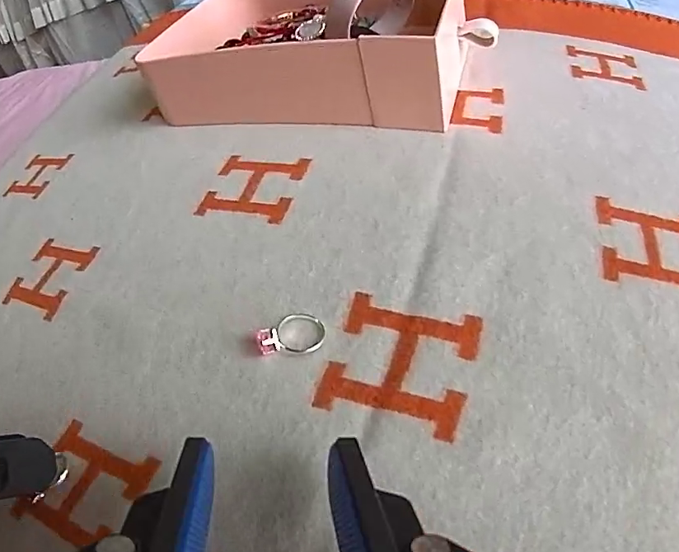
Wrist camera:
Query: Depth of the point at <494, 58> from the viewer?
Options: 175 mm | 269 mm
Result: 269 mm
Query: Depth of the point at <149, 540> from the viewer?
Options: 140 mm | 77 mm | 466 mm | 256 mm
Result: 77 mm
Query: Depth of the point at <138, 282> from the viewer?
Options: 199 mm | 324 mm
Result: 199 mm
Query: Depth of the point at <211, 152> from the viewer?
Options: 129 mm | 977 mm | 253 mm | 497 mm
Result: 253 mm
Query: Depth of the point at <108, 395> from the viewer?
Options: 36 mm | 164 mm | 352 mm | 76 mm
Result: 164 mm
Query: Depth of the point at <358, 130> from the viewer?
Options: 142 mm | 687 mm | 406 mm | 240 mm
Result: 240 mm
